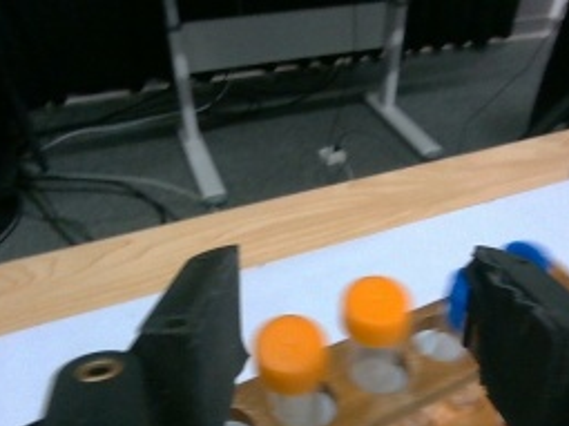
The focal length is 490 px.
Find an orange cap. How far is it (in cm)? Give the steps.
Location: (291, 340)
Edge pixels: (291, 315), (291, 393)
Size in the image = 393 - 315 = 78 px
Real size ≈ 2.2 cm
Distance = focal length × real size / size in the image = 490 × 2.2 / 78 = 13.8 cm
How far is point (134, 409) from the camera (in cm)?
6.2
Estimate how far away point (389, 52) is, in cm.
165.6
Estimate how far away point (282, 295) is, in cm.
31.8
